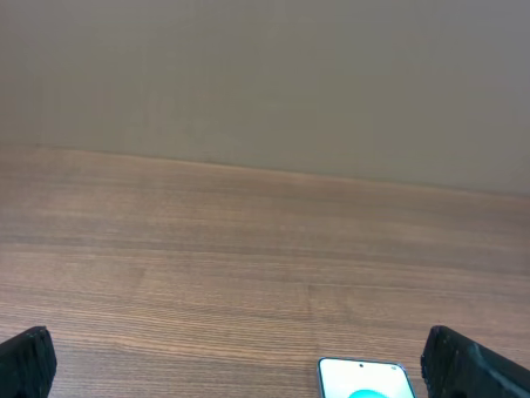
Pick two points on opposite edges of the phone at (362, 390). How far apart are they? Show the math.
Physical span ≈ 7.0 cm
Endpoints: (320, 390), (412, 390)
Span in the image = 412 - 320 = 92 px
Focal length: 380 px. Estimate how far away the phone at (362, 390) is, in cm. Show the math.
Depth = focal length · physical span / span in the image = 380 · 7.0 / 92 = 28.9 cm
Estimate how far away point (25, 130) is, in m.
0.60
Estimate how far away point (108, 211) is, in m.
0.46
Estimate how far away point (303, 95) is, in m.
0.57
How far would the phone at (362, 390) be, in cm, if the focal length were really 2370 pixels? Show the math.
Depth = focal length · physical span / span in the image = 2370 · 7.0 / 92 = 180.3 cm
